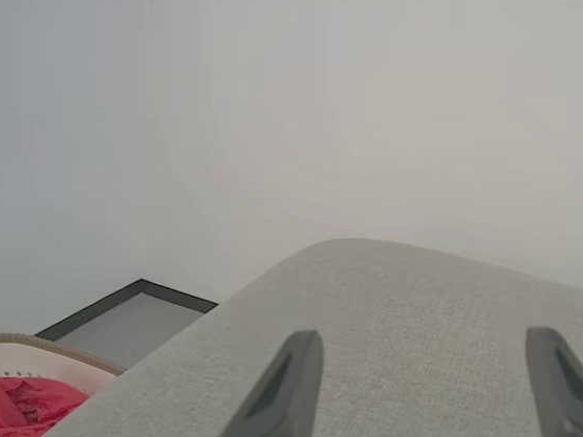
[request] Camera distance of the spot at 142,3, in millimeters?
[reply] 798mm
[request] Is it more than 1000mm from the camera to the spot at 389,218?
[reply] no
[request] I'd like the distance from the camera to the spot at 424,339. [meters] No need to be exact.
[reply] 0.36m
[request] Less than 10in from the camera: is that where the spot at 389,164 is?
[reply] no
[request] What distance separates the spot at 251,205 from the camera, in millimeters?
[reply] 862mm
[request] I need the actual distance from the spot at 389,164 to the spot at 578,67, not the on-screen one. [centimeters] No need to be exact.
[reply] 28cm
